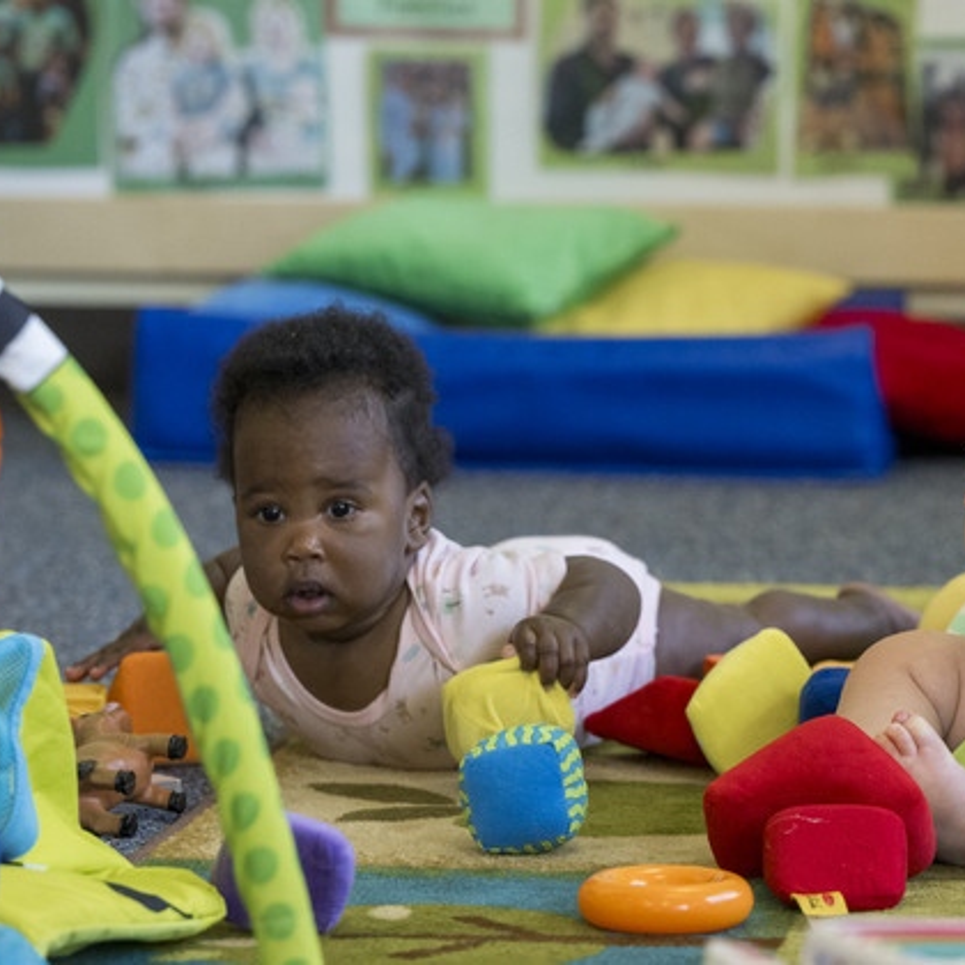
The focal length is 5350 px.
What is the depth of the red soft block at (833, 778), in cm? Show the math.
Endpoints: (703, 798), (926, 798)
Real span ≈ 11.4 cm
Span in the image = 926 - 703 = 223 px
Distance = focal length * real span / span in the image = 5350 * 11.4 / 223 = 273.5 cm
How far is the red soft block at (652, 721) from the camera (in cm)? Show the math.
Endpoints: (583, 724), (692, 725)
Real span ≈ 6.2 cm
Span in the image = sqrt((692 - 583)^2 + (725 - 724)^2) = 109 px
Distance = focal length * real span / span in the image = 5350 * 6.2 / 109 = 304.3 cm
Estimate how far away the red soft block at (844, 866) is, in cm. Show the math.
Endpoints: (761, 861), (909, 861)
Real span ≈ 7.5 cm
Span in the image = 909 - 761 = 148 px
Distance = focal length * real span / span in the image = 5350 * 7.5 / 148 = 271.1 cm
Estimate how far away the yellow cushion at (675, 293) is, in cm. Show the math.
Endpoints: (540, 330), (851, 287)
Real span ≈ 30.4 cm
Span in the image = sqrt((851 - 540)^2 + (330 - 287)^2) = 314 px
Distance = focal length * real span / span in the image = 5350 * 30.4 / 314 = 518.0 cm
